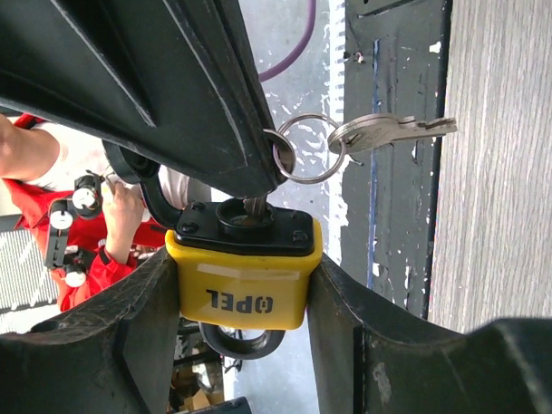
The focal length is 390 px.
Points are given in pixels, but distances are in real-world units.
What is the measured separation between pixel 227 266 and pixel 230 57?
2.36 inches

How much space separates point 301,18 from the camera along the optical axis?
0.401 m

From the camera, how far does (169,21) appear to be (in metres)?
0.081

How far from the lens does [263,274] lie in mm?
118

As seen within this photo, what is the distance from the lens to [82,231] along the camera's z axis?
1.048 m

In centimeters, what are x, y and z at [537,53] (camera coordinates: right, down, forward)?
(13.1, -7.7, 20.2)

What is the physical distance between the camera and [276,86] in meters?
0.471

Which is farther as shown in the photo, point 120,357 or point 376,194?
point 376,194

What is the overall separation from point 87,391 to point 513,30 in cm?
24.9

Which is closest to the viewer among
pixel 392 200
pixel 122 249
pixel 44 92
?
pixel 44 92

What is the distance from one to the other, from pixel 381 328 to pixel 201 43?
68mm

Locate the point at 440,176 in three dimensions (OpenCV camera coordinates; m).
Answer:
(0.110, -0.021, 0.267)

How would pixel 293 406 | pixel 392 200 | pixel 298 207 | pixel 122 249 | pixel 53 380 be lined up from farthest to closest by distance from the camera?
pixel 122 249 → pixel 293 406 → pixel 298 207 → pixel 392 200 → pixel 53 380

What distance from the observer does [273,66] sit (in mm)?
474

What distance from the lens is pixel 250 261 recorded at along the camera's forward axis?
0.379 ft

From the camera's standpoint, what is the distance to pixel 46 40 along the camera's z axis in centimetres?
8.5

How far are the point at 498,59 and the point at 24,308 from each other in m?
3.395

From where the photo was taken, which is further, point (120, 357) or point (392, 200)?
point (392, 200)

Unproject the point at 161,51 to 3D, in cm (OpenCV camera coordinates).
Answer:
(-2.5, -3.5, 8.6)

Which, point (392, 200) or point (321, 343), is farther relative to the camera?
point (392, 200)

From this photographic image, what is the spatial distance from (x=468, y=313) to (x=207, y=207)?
21.1cm

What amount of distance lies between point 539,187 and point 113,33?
0.215m

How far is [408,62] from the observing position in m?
0.280
